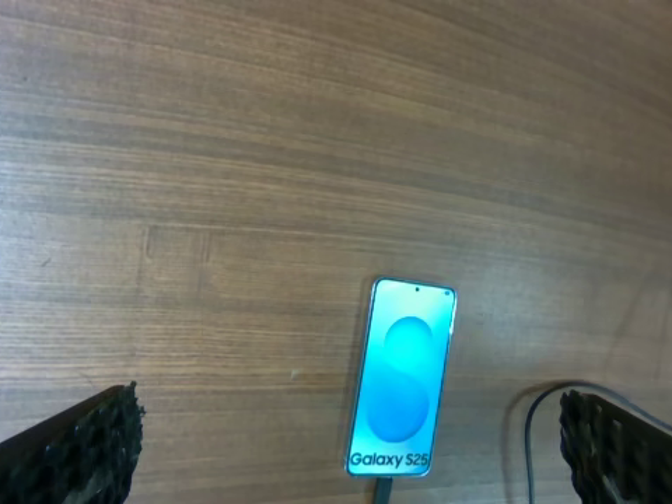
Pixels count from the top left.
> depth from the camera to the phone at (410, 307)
About 0.342 m.
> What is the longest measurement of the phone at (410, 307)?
About 0.145 m.
